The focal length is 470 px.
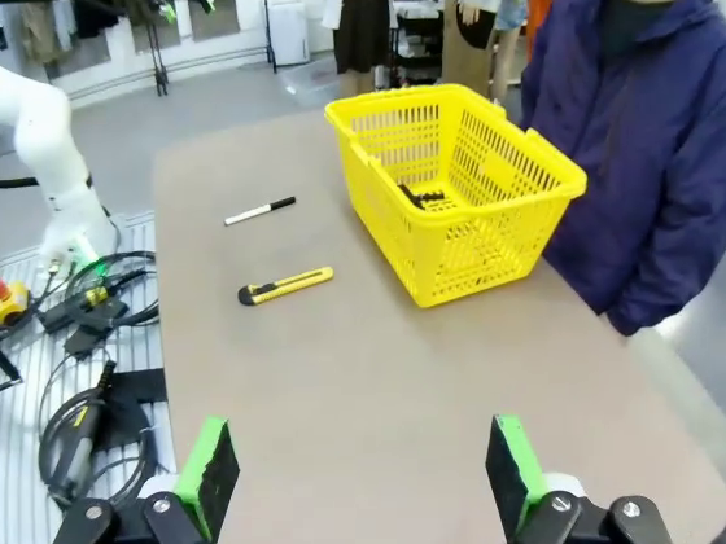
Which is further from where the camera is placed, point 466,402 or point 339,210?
point 339,210

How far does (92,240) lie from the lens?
0.909 m

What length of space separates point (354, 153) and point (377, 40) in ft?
6.261

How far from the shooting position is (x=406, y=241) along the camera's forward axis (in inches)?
22.88

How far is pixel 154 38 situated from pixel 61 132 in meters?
3.657

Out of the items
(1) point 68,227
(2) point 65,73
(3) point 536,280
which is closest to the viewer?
(3) point 536,280

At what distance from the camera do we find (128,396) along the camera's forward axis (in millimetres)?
687

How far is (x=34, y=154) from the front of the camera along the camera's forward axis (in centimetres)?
72.1

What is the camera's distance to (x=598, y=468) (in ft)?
1.522

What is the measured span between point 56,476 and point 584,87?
0.991 m

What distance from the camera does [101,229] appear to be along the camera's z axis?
93.0cm

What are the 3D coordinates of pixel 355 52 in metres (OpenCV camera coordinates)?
(-0.034, -1.132, 2.249)

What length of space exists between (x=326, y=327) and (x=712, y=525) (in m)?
0.571

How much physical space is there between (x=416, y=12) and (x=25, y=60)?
336.9 centimetres

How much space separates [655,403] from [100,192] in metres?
2.996

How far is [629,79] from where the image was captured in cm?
55.3

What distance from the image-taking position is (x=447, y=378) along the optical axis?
56.6cm

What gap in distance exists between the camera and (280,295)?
676mm

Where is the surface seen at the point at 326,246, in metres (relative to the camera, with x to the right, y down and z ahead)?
(-0.059, -0.041, 0.754)

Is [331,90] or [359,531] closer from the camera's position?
[359,531]

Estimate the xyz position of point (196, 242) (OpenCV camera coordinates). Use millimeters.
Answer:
(-285, -51, 771)

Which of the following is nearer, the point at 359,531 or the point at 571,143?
the point at 359,531

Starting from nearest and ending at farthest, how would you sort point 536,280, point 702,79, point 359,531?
point 359,531 < point 702,79 < point 536,280
